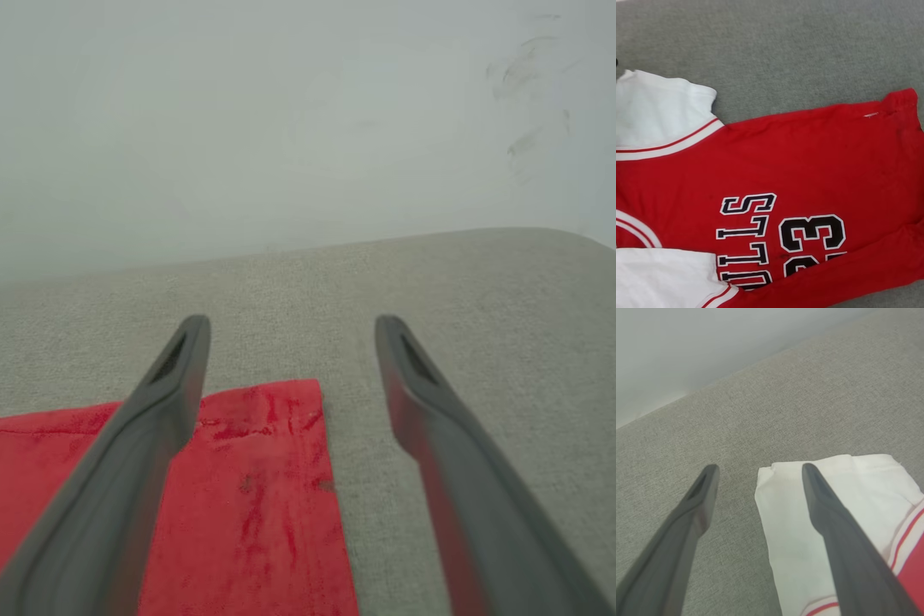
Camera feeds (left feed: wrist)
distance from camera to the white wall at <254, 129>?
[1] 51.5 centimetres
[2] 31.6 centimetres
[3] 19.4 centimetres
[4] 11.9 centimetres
[1] 51.5 centimetres
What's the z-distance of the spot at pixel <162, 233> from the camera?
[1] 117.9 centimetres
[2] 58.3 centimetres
[2] 58.3 centimetres
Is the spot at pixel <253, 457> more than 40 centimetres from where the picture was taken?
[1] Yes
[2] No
[2] No
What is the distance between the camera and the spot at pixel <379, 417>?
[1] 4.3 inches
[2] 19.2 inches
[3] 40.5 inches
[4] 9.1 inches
[4] 9.1 inches
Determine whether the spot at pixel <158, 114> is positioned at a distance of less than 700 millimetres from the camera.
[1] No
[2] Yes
[2] Yes
